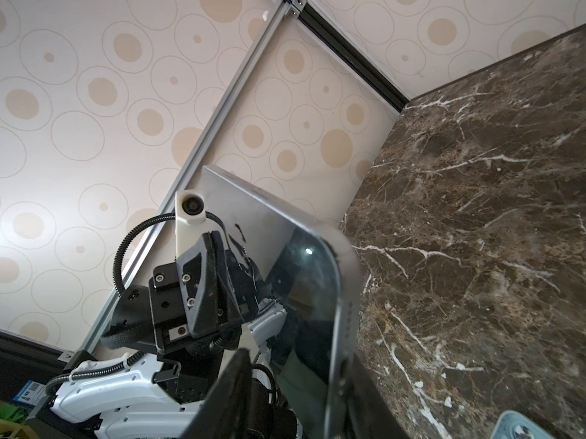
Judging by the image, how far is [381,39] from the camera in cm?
60.9

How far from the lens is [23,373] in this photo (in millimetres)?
648

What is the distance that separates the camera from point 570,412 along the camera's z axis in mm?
202

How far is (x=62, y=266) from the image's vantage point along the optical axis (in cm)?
59.2

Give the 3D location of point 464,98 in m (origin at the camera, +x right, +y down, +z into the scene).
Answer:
(0.347, -0.228, 0.494)

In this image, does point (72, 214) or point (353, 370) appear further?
point (72, 214)

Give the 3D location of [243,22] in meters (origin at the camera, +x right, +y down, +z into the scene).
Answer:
(-0.126, -0.470, 0.624)

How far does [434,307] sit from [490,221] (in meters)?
0.134

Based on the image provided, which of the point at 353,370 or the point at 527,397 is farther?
the point at 527,397

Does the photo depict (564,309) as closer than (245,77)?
Yes

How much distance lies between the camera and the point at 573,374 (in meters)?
0.210

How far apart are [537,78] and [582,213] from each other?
24.2cm

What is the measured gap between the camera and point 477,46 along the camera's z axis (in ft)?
1.611

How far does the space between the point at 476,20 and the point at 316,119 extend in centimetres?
38.0

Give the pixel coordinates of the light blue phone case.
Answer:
(520, 427)

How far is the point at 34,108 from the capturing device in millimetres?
540

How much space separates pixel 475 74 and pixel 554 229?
0.386 m

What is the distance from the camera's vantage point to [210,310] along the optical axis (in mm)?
191
